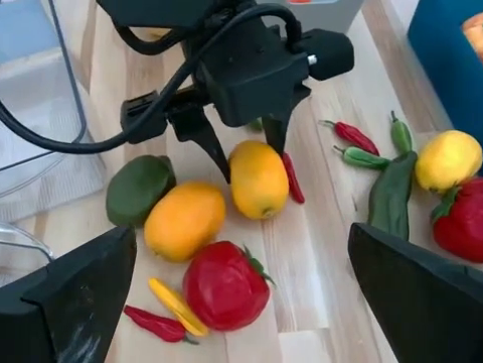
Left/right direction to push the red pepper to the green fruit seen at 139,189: left.
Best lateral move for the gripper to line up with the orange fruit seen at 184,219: left.
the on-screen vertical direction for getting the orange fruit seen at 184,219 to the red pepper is down
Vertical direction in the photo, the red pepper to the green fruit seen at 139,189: up.
